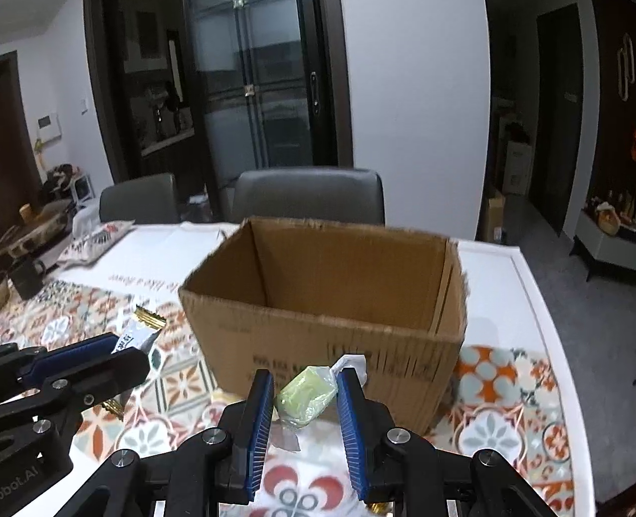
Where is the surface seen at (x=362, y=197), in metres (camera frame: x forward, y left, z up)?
(0.668, -0.097, 0.135)

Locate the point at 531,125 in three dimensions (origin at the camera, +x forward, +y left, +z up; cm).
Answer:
(251.2, -227.2, 150.1)

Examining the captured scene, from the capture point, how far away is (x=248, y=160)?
61.72 inches

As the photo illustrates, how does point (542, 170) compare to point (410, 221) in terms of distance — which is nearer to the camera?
point (410, 221)

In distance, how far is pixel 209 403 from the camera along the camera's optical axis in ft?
1.015

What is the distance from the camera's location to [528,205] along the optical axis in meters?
2.615

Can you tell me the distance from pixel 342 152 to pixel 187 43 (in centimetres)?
104.3

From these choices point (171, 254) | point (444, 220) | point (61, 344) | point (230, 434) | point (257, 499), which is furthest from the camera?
point (444, 220)

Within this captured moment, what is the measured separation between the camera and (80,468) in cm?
21.4

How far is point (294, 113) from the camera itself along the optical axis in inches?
53.90

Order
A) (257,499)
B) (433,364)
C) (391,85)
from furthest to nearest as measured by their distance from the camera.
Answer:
(391,85) → (257,499) → (433,364)

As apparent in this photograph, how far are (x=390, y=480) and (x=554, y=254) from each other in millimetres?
2500

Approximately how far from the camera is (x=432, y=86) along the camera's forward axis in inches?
41.40

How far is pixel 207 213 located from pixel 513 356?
2.403m

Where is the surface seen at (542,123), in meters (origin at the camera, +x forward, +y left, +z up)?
(2.328, -2.284, 1.463)

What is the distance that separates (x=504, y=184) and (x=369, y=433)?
3.595m

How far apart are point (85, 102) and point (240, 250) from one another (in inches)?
80.91

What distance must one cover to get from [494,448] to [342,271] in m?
0.262

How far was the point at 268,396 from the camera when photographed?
3.74 inches

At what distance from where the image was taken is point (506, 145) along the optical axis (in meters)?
2.714

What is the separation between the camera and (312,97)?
128.2 cm

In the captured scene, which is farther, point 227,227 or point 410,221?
point 410,221

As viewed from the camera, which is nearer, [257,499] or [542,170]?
[257,499]
